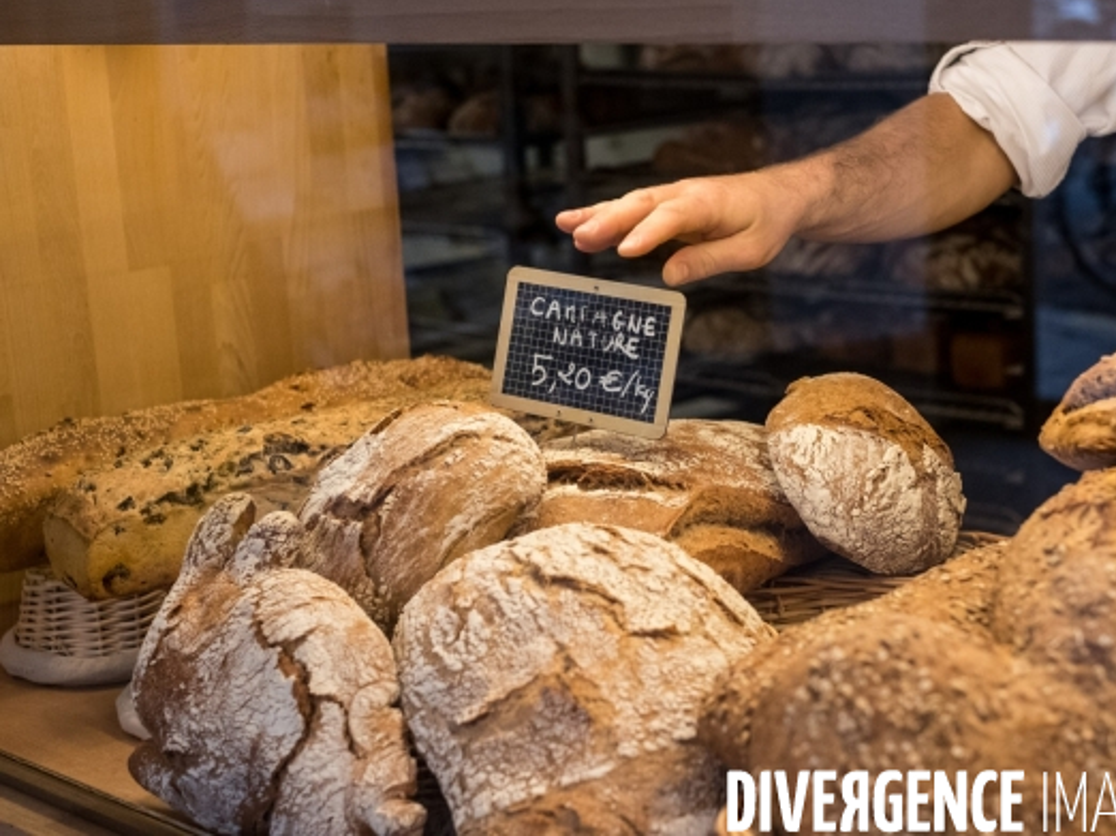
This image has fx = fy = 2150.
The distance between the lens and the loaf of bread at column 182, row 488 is 1.427 m.
